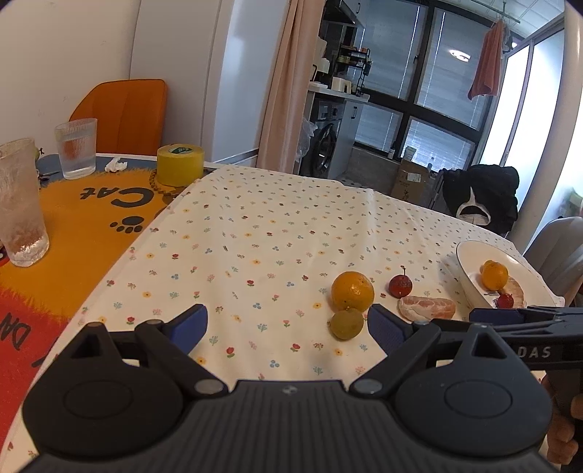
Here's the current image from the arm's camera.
Question: How far away does the floral tablecloth seen at <255, 233> sit from the point where this was shot (meters)? Format: JSON
Answer: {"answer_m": 0.32}

Question: Which object, the surface at <343, 308> or the surface at <335, 52>, has more distance to the camera? Format: JSON
Answer: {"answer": "surface at <335, 52>"}

Question: Looking at this photo, is the surface at <317, 145> or the surface at <443, 128> farther from where the picture was taken? Format: JSON
Answer: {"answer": "surface at <443, 128>"}

Question: Nearer to camera: the surface at <466, 70>, or the surface at <478, 345>? Format: JSON
Answer: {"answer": "surface at <478, 345>"}

Question: How far does the camera sit from the surface at <354, 72> (meters)? Format: JSON
Answer: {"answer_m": 2.34}

Question: How far does the floral tablecloth seen at <255, 233> sit from the surface at <343, 308> (meters)? Format: JSON
Answer: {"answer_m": 0.15}

